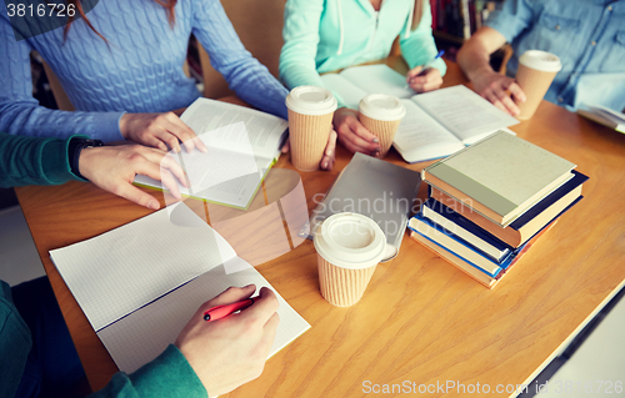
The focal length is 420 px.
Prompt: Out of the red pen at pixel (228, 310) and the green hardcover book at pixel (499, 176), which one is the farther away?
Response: the green hardcover book

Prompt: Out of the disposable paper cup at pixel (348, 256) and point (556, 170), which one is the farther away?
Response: point (556, 170)

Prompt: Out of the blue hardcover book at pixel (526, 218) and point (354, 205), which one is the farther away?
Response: point (354, 205)

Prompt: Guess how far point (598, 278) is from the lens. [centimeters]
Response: 55.7 centimeters

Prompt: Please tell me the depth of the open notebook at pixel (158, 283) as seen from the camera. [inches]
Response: 19.7 inches

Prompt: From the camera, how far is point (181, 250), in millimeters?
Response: 542 millimeters

